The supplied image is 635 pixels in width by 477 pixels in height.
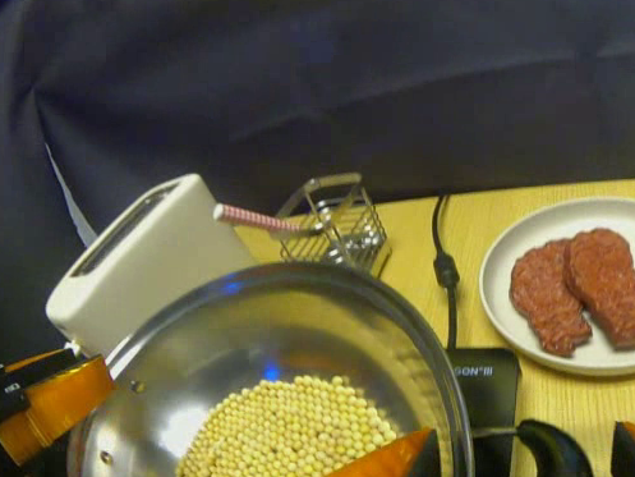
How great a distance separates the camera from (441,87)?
1.413 feet

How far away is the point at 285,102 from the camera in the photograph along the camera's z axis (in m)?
0.498

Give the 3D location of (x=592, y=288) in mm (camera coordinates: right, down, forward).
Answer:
(199, 42, 248)

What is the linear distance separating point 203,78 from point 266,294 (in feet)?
1.265

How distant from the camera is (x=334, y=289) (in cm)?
23.1

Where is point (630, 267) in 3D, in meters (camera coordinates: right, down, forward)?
(0.246, 0.025, 0.254)

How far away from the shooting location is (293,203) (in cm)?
45.8

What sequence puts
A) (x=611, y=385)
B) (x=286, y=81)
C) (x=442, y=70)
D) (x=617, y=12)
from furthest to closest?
(x=286, y=81) > (x=442, y=70) > (x=617, y=12) > (x=611, y=385)

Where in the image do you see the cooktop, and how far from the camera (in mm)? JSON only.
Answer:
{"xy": [483, 391], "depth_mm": 198}

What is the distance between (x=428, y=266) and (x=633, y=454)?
0.321 m

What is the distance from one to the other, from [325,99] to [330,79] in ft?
0.090

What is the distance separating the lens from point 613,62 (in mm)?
314

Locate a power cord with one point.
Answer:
(442, 270)

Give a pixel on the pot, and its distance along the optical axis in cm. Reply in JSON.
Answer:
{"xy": [260, 334], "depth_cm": 28.1}

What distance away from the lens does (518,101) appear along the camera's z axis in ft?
1.306

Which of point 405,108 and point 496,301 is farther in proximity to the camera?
point 405,108

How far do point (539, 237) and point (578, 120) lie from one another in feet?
0.582

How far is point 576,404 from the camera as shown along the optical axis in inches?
8.29

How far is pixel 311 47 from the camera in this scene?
17.75 inches
